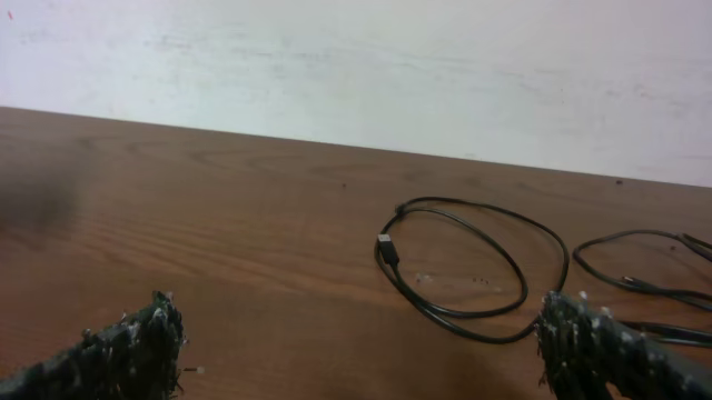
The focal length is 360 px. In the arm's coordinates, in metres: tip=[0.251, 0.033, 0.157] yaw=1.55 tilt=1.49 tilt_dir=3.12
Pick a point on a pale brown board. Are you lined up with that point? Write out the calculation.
Pale brown board: at (234, 220)
Spot straight below the gripper: below the image
Error right in the image ~ -0.132 m
Error up in the image ~ 0.283 m
Image right, in the arm's axes = (cos(yaw), sin(yaw)) = (cos(1.55), sin(1.55)) = (0.021, 1.000)
Image up, in the arm's axes = (-sin(yaw), cos(yaw)) = (-1.000, 0.021)
Move = error right * image right + error up * image up = -0.132 * (0.021, 1.000) + 0.283 * (-1.000, 0.021) = (-0.286, -0.126) m
New position = tip + move = (0.251, 0.033) + (-0.286, -0.126) = (-0.035, -0.093) m
Length of the move = sqrt((-0.286)**2 + (-0.126)**2) = 0.313 m
Lined up (within 0.02 m)? 0.313 >= 0.02, so no
